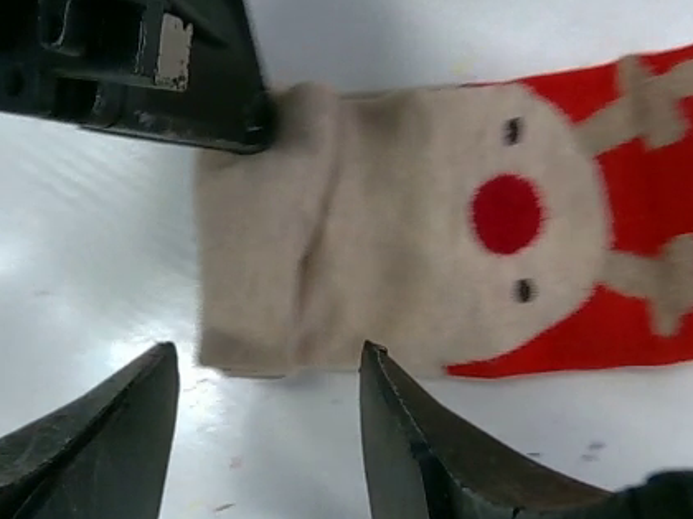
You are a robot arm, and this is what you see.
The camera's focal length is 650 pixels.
<question>Along the viewing direction, how far away is the spot at <155, 229>? Reply in plain English.</question>
<answer>Close to 19.6 cm.</answer>
<question>Between the spot at <339, 58> and the spot at <22, 271>, how far is it? Reply in plain English.</question>
<answer>~11.9 cm</answer>
<question>The spot at <22, 271> — depth? Reply in plain English.</question>
<answer>That's 19.8 cm.</answer>
<question>At what distance from the camera does the spot at <339, 58> appear? Reply in plain English.</question>
<answer>It's about 19.5 cm away.</answer>
<question>Estimate the camera's range to the spot at <103, 27>. Reply in plain English.</question>
<answer>Approximately 8.3 cm.</answer>
<question>Depth comparison between the spot at <540, 18> and the spot at <47, 506>: which is farther? Reply in plain English.</question>
<answer>The spot at <540, 18> is further away.</answer>
